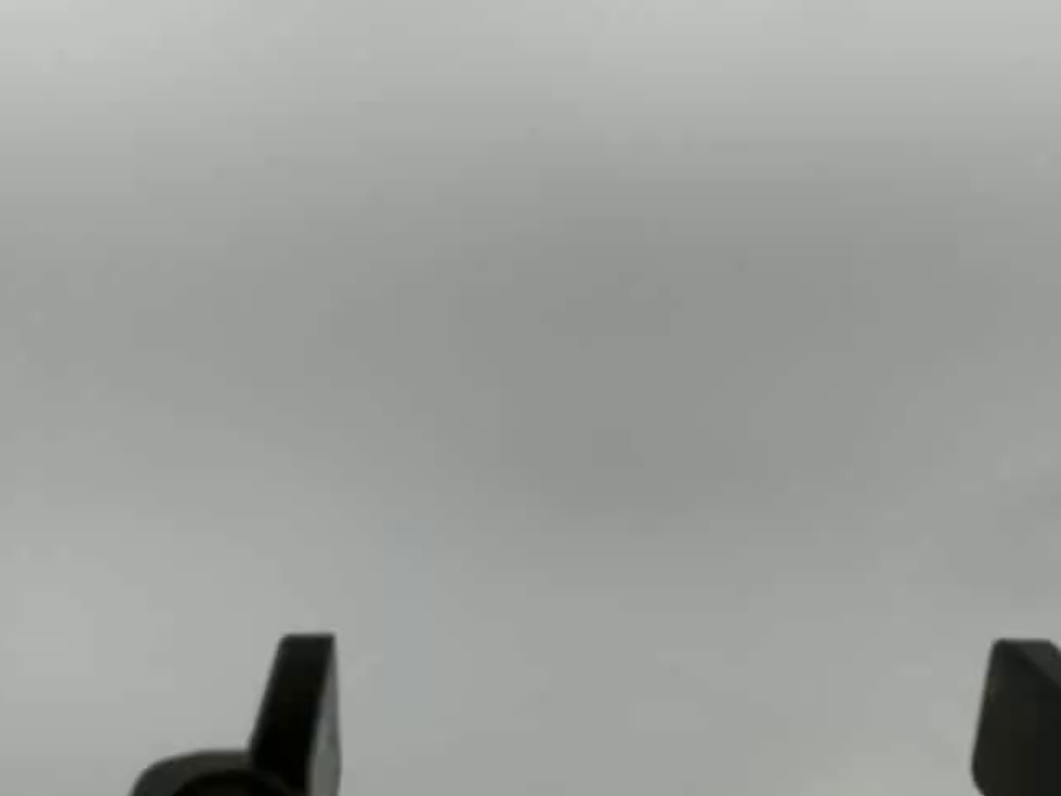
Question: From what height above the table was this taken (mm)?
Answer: 490 mm

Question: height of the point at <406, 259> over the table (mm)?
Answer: 0 mm

